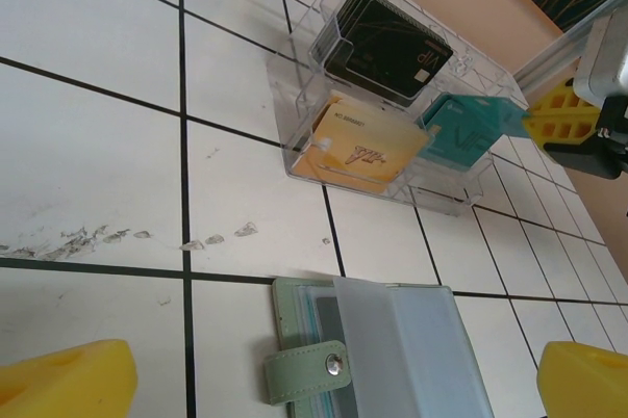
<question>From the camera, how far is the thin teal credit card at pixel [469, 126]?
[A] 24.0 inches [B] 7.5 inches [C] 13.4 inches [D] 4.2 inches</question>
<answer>C</answer>
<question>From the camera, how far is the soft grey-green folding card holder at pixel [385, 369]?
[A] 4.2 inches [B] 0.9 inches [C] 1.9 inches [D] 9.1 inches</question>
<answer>D</answer>
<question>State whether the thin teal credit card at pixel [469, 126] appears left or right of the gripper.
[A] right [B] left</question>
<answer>A</answer>
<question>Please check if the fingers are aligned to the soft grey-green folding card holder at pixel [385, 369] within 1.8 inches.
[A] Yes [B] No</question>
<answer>B</answer>
